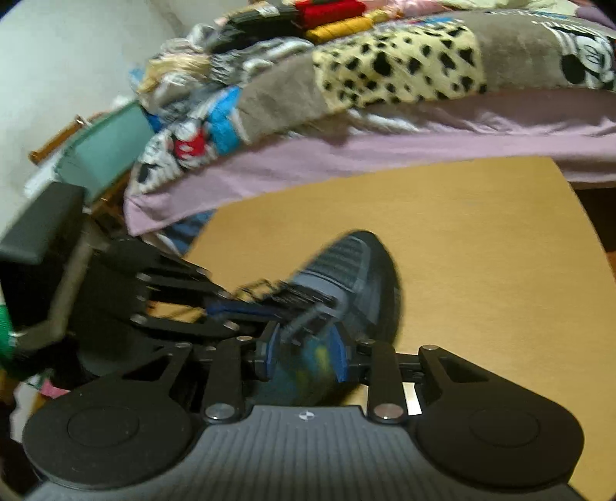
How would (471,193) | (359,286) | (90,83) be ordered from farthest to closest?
1. (90,83)
2. (471,193)
3. (359,286)

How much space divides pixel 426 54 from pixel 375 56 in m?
0.086

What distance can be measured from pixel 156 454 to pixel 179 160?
2.243ft

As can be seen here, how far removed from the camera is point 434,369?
73 mm

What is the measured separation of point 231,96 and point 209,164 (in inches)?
6.47

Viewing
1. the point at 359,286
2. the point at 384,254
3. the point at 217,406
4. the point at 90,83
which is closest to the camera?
the point at 217,406

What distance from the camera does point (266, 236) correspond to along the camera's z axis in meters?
0.440

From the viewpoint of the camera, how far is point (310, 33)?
0.577 meters

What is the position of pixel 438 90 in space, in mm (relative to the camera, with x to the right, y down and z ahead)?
(225, -282, 375)

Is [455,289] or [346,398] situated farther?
[455,289]

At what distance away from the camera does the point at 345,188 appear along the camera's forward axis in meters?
0.439

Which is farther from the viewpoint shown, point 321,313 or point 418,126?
point 418,126

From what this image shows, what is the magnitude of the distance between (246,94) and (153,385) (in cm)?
56.2

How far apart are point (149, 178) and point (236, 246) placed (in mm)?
399

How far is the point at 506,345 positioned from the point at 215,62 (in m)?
0.762

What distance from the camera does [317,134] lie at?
0.499 metres

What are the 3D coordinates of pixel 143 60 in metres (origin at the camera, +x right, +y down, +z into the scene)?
(-1.236, -1.547, 1.554)

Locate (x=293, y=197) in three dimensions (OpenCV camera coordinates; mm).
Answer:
(-16, -108, 485)

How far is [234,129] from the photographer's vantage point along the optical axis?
527 millimetres

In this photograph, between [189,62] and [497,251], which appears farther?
[189,62]

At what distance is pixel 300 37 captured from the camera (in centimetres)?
59.0

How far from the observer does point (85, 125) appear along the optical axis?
1.147 metres

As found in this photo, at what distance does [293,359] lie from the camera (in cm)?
17.9
